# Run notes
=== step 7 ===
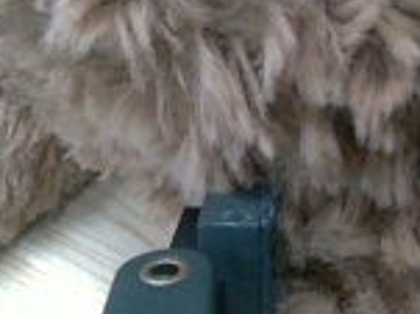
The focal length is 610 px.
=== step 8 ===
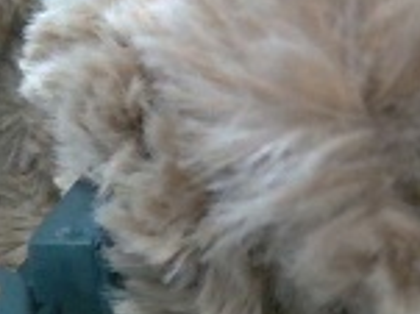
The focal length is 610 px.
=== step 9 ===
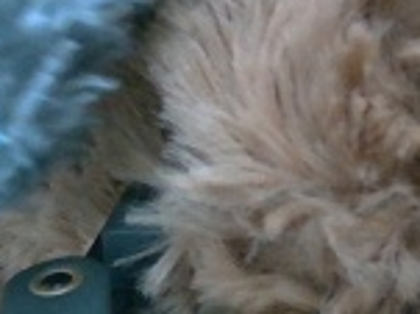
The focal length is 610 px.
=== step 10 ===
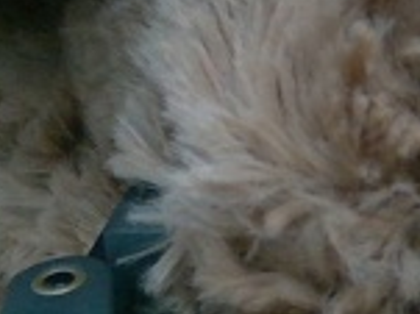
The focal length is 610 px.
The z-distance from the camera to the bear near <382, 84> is 70 mm.
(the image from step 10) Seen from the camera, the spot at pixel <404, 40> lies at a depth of 71 mm.
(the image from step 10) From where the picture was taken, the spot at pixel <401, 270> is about 69 mm away.
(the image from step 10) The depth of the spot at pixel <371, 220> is 69 mm.
